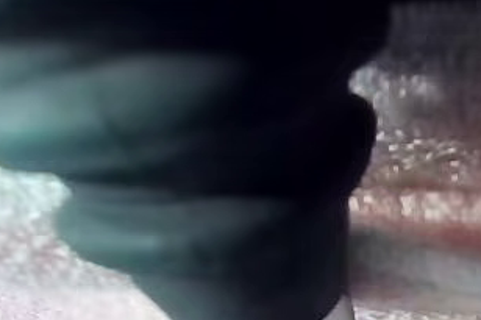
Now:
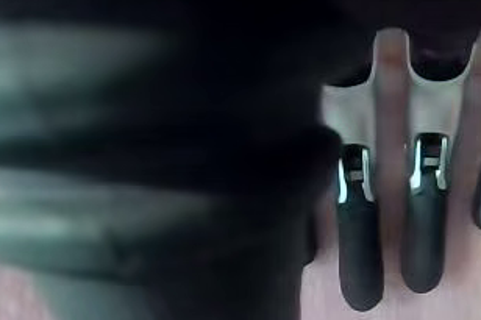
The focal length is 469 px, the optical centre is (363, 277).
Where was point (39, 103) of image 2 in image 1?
on the gripper
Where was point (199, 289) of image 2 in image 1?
on the gripper
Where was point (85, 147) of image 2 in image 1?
on the gripper
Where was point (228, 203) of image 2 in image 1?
on the gripper
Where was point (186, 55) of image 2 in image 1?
on the gripper
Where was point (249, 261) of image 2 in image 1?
on the gripper
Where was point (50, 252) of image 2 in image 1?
on the gripper
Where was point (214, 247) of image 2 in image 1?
on the gripper
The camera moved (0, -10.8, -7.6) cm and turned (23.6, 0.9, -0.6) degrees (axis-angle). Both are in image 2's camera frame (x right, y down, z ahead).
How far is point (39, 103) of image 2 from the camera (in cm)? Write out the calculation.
Same point in image 1: it moves with the camera, so can't triangulate
Depth by eye ≈ 4.3 cm
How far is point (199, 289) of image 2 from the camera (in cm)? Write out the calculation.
Same point in image 1: it moves with the camera, so can't triangulate
Depth by eye ≈ 5.5 cm
